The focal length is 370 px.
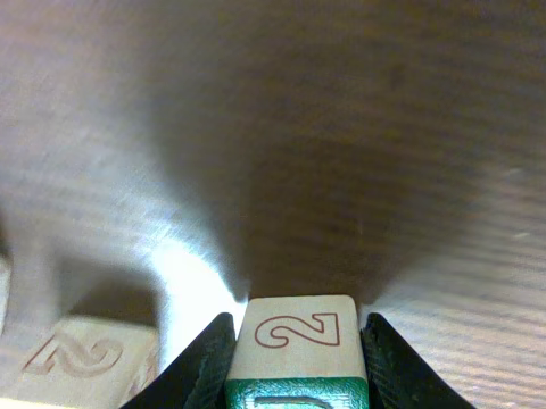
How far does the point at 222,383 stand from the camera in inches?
3.06

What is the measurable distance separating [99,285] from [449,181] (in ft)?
0.324

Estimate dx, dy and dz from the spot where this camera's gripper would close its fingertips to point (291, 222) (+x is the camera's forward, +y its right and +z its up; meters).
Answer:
(0.001, 0.000, 0.029)

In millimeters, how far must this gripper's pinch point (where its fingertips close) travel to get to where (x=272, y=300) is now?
10

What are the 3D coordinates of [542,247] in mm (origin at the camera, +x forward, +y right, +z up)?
(92, 71, -11)

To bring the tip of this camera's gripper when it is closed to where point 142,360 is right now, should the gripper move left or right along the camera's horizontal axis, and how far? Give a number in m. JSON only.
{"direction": "left", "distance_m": 0.039}

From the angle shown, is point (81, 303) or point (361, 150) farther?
point (81, 303)

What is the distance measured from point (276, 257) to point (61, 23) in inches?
2.92

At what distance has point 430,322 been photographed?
0.336 ft

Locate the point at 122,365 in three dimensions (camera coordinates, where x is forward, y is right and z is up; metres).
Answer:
(0.097, -0.039, -0.042)

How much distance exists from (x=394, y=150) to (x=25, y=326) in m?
0.117

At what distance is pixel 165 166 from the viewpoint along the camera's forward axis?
0.307 ft

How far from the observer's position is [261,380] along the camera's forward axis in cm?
7.4

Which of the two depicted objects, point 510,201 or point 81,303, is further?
point 81,303

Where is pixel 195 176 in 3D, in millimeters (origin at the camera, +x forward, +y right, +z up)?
(94, -19, 7)

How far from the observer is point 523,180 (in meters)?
0.087

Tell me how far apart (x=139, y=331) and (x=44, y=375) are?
25 millimetres

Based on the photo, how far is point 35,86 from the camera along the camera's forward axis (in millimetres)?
90

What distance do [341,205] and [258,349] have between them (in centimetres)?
4.0

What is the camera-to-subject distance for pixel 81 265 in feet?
0.345

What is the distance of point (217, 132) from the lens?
0.294 feet

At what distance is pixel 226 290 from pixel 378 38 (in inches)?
2.93

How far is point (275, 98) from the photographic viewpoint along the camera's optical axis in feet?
0.281
